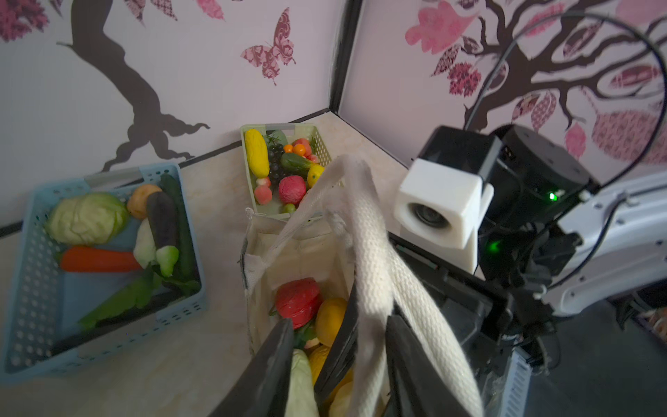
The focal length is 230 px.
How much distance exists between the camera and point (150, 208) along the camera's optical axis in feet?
1.293

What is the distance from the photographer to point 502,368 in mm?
439

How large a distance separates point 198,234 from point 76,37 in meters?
0.358

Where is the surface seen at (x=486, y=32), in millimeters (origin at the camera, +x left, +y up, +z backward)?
(-354, 365, -550)

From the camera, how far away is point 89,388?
319 mm

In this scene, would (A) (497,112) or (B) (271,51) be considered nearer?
(A) (497,112)

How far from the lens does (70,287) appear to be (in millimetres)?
380

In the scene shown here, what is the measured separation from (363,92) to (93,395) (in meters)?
0.918

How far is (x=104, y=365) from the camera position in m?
0.336

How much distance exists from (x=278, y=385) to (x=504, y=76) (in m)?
0.726

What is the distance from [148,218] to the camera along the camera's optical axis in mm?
388

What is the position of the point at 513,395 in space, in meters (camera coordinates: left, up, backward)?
(-0.318, -0.335, -0.421)

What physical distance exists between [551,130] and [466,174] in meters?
0.657

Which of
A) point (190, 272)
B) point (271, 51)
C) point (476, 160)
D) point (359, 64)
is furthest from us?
point (359, 64)

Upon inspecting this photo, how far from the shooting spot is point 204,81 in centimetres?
56.1

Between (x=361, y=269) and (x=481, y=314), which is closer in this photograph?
(x=361, y=269)

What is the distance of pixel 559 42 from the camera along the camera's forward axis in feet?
1.574
